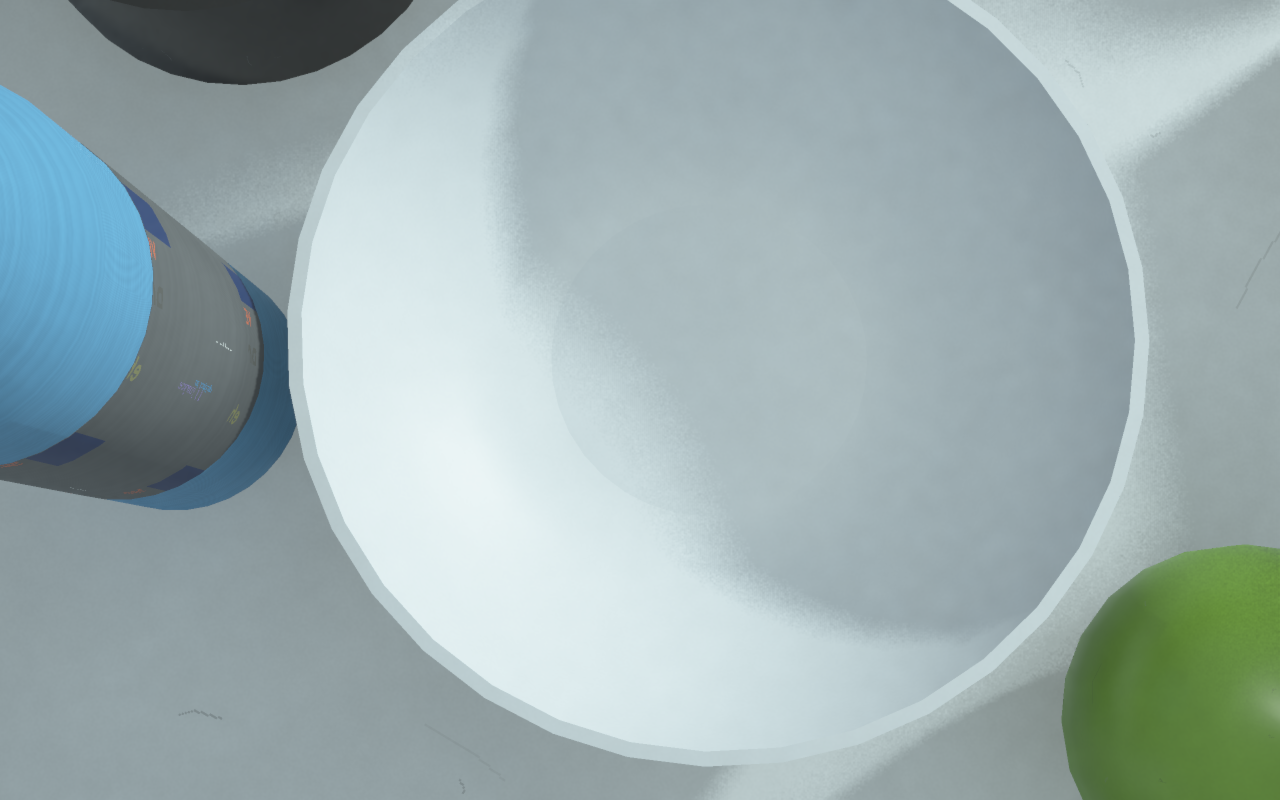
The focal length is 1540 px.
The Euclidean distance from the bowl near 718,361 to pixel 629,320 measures 2.3cm.
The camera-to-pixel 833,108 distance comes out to 36.2cm.
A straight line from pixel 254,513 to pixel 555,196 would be 10.4cm long.
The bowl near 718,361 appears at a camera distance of 36.6cm.
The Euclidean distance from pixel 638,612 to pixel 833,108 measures 12.6cm.
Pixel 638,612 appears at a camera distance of 34.9cm.
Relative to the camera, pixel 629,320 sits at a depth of 36.8cm.
